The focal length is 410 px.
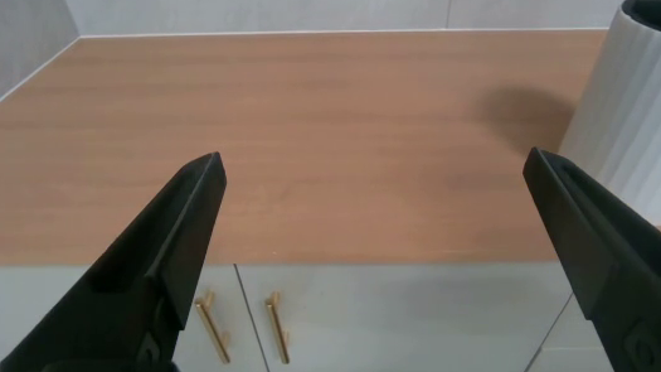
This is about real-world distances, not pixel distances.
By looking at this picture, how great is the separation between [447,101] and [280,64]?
1.020 feet

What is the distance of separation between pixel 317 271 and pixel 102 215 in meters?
0.258

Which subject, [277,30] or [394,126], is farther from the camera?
[277,30]

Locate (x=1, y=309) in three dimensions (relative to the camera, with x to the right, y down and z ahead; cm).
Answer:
(-38.5, 14.5, 48.8)

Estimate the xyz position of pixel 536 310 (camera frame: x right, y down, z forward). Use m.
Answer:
(0.259, 0.156, 0.501)

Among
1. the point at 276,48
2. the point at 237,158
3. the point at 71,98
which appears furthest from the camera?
the point at 276,48

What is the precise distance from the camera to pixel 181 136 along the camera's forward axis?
58.0cm

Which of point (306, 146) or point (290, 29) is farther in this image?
point (290, 29)

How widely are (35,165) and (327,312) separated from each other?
1.396 feet

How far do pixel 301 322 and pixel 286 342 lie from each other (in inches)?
2.32

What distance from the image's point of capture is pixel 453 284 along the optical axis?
0.452 meters

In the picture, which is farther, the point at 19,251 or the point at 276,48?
the point at 276,48

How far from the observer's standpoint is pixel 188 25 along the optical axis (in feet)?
2.805

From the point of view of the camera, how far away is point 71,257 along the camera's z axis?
42.6cm

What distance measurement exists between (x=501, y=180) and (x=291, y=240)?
26.0 centimetres

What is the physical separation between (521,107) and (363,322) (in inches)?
15.51

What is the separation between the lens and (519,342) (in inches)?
22.42

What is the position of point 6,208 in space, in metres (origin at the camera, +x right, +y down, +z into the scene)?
(-0.378, 0.027, 0.486)

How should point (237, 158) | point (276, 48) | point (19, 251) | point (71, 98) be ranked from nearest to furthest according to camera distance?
1. point (19, 251)
2. point (237, 158)
3. point (71, 98)
4. point (276, 48)

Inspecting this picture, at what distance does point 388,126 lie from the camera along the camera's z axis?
0.581 meters

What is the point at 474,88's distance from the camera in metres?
0.656

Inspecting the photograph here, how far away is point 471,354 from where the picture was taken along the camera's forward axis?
59.6 centimetres

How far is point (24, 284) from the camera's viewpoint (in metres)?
0.448
